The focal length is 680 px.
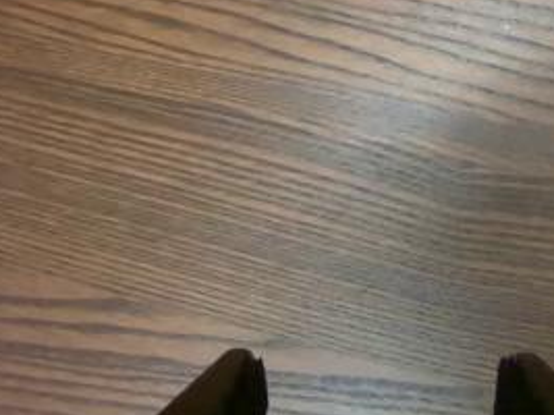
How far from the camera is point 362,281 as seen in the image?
0.282 meters

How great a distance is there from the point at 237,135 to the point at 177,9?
2.33 inches

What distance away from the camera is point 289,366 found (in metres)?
0.297

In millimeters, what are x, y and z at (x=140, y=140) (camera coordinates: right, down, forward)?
(-58, -30, 300)

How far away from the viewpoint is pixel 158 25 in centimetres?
29.0

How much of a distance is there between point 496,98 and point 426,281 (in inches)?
3.13

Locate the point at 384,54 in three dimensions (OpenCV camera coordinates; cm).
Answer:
(4.4, -6.1, 26.4)

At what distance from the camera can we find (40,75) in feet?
1.014

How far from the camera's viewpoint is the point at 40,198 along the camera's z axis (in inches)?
12.54

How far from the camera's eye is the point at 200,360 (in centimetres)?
30.9

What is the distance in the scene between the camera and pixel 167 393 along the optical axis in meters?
0.316

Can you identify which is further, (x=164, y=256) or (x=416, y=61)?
(x=164, y=256)

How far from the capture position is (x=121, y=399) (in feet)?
1.060

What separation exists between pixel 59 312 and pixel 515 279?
0.202 meters

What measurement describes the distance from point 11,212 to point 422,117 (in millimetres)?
189

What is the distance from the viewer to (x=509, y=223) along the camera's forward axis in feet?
0.856

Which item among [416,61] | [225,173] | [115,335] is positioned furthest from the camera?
[115,335]

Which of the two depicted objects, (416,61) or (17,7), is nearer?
(416,61)

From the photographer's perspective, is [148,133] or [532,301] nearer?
[532,301]

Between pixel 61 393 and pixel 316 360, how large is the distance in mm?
121

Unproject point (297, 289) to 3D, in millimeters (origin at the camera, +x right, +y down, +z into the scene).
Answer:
(10, 34, 291)

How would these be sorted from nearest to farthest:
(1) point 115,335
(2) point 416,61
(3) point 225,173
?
(2) point 416,61
(3) point 225,173
(1) point 115,335
